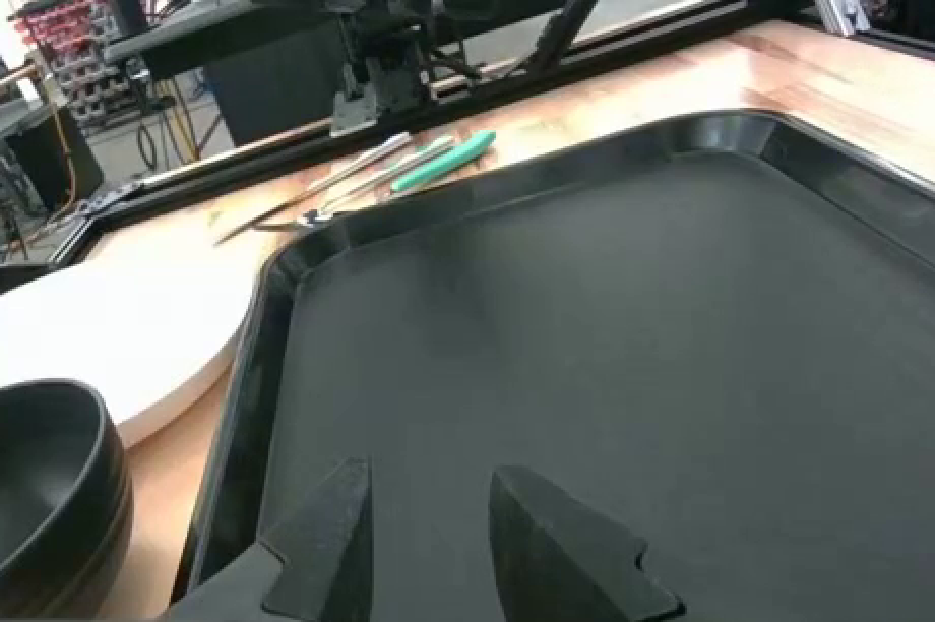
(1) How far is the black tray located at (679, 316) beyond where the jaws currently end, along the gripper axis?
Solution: 17.8 cm.
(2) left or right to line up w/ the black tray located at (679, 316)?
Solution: Right.
